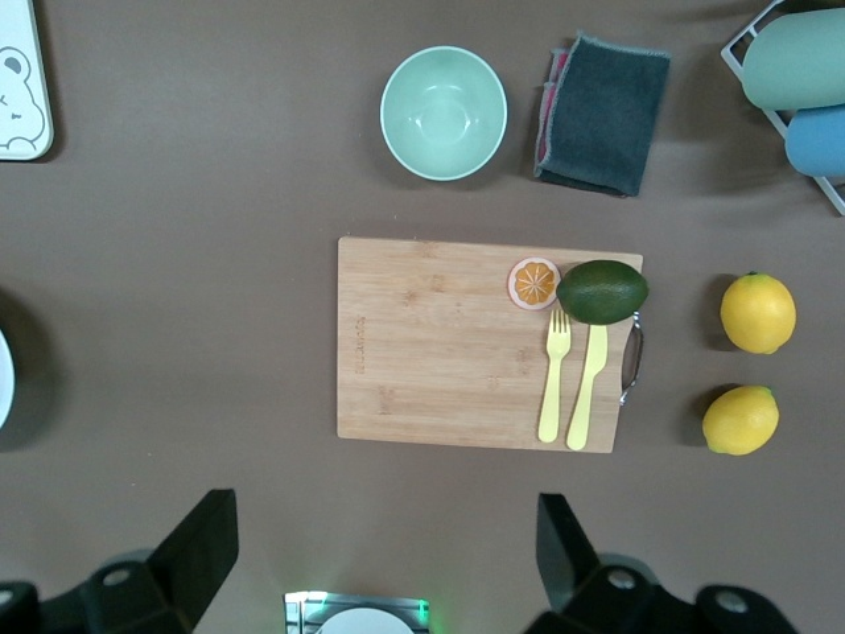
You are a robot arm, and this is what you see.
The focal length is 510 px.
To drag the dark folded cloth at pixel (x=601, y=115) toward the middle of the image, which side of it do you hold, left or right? left
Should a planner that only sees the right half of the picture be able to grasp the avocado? yes
